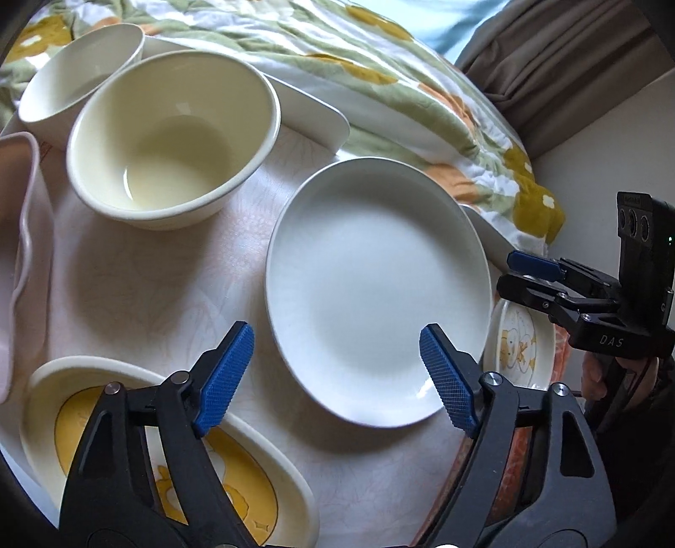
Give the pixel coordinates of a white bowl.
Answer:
[80, 80]

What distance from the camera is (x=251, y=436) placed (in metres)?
0.09

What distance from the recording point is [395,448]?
15.5cm

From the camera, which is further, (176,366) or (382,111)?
(382,111)

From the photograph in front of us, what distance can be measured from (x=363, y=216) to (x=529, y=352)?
0.28m

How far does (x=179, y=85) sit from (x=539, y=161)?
4.625 ft

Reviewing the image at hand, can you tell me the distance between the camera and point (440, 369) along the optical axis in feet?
0.29

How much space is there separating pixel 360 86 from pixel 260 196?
37.6 cm

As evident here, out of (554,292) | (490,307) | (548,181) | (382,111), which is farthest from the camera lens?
(548,181)

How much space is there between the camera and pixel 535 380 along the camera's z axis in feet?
0.77

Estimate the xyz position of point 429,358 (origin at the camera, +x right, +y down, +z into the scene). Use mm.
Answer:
(39, 43, 101)

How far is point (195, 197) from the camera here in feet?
0.46

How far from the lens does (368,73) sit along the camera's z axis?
40.8cm

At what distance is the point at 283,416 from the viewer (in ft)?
0.43

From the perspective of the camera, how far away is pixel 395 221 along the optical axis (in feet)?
0.65

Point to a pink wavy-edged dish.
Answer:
(21, 236)

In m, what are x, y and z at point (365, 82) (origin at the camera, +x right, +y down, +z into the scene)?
(0.052, -0.325, 0.401)

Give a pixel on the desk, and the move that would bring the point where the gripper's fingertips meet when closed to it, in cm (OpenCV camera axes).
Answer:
[148, 295], offset (-10.6, -1.4, -1.3)

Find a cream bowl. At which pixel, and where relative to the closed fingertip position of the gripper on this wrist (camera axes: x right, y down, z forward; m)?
(173, 143), offset (-0.106, -0.109, 0.002)

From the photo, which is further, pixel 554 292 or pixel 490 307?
pixel 490 307

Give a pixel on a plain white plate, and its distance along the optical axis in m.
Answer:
(376, 291), 0.178 m

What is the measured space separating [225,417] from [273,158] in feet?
0.52
